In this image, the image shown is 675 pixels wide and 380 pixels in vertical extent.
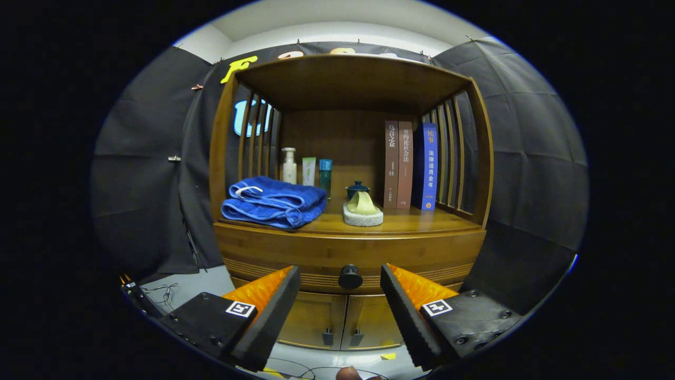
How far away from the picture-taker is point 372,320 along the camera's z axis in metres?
0.291

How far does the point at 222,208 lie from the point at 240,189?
0.186 feet

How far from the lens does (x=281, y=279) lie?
0.362 feet

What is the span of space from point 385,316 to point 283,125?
2.439 ft

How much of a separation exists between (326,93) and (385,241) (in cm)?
46.1

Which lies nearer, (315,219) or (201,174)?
(315,219)

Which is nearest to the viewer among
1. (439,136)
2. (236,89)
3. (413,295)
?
(413,295)

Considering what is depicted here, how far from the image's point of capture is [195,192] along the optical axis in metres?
0.877

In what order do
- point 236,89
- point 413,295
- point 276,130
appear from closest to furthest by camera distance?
1. point 413,295
2. point 236,89
3. point 276,130

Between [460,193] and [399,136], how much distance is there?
0.228m

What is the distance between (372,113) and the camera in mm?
550

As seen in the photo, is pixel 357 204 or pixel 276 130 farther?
pixel 276 130

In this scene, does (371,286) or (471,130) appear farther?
(471,130)

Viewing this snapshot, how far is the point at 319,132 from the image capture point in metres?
0.570

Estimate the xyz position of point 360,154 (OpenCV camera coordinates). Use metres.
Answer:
(0.065, -0.167, 0.580)

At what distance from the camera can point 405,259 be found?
0.842 feet

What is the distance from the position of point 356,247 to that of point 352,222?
0.191 feet

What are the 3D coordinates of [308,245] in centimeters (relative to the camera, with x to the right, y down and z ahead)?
(-5.1, 8.6, 25.7)

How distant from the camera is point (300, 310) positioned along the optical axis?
0.291 m

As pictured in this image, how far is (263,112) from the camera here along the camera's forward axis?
41.8cm

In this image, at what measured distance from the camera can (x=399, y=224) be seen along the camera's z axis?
0.308m

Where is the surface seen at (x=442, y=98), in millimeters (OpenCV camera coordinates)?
(290, -324, 355)

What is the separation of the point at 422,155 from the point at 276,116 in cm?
51.6
